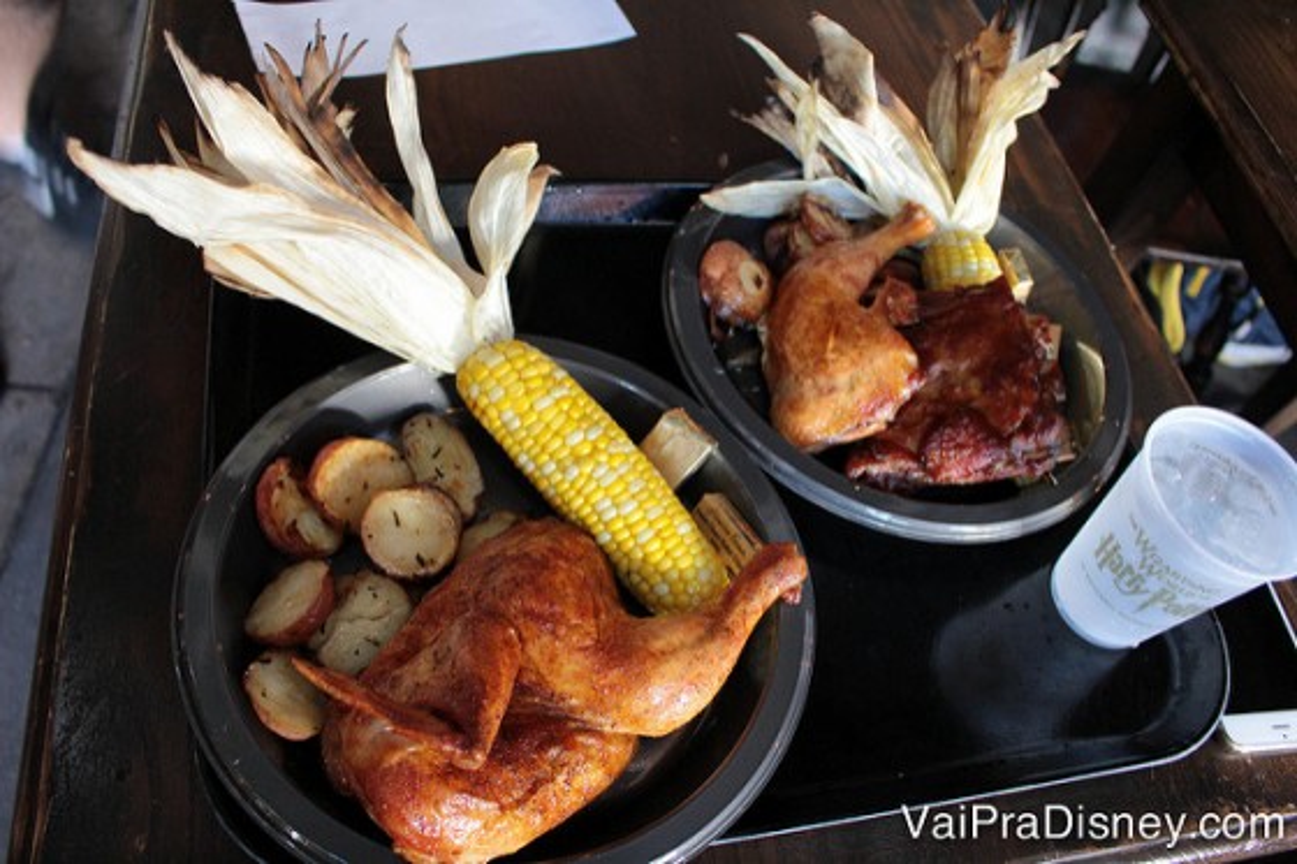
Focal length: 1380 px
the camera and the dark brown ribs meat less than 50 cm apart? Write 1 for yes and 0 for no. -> 0
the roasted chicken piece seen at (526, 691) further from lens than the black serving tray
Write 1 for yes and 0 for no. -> 0
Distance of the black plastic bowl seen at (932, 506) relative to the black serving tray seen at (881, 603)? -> 4.9 cm
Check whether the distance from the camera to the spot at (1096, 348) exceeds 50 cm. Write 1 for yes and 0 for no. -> 1
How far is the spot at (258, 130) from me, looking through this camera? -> 55.4 cm
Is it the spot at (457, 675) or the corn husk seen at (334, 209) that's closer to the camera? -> the spot at (457, 675)
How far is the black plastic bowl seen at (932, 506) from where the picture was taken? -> 62.0 cm
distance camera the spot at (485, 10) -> 84.0 cm
